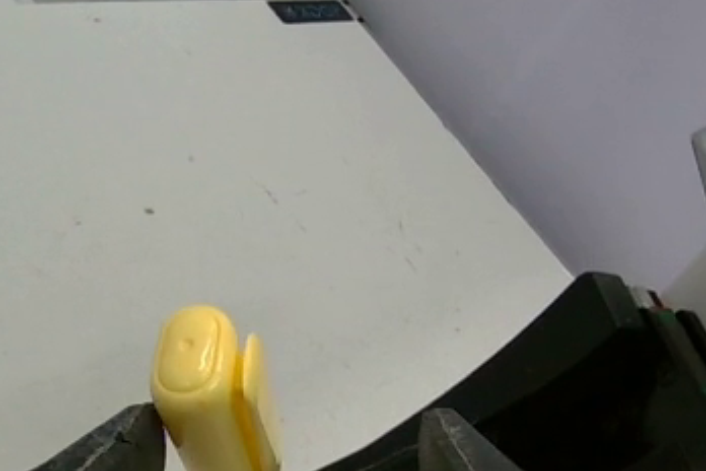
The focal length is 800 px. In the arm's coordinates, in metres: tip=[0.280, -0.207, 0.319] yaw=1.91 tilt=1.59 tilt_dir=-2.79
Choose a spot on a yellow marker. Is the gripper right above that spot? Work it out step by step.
Yellow marker: pixel (214, 398)
Where the gripper would land: (260, 456)
Error right in the picture ≈ -0.015 m
Error up in the picture ≈ 0.001 m
Picture right, in the arm's axes = (cos(yaw), sin(yaw)) = (cos(1.91), sin(1.91)) = (-0.333, 0.943)
Picture up, in the arm's axes = (-sin(yaw), cos(yaw)) = (-0.943, -0.333)
Move = error right * picture right + error up * picture up = -0.015 * (-0.333, 0.943) + 0.001 * (-0.943, -0.333) = (0.004, -0.014) m
New position = tip + move = (0.280, -0.207) + (0.004, -0.014) = (0.284, -0.221) m
Distance to move = sqrt(0.004^2 + (-0.014)^2) = 0.015 m
Lined up (within 0.02 m)? 0.015 < 0.02, so yes
